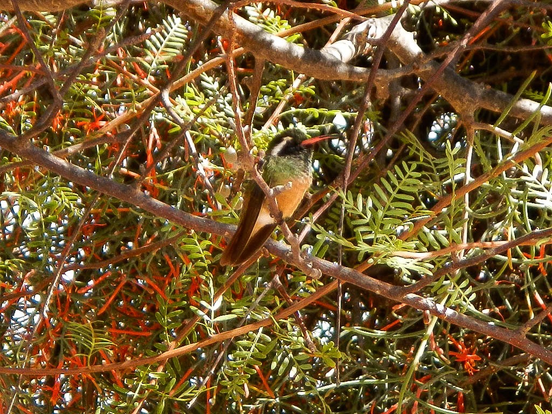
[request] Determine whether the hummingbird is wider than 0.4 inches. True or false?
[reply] true
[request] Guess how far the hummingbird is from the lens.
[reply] about 22.0 inches
